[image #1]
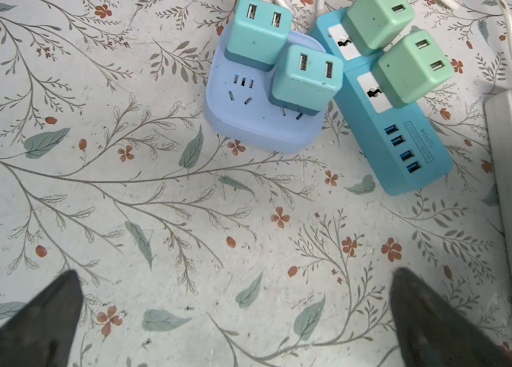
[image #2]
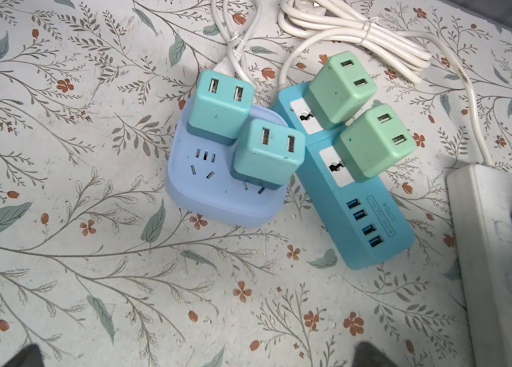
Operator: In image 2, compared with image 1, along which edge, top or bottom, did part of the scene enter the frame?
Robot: Top.
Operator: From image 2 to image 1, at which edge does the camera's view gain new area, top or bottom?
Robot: Bottom.
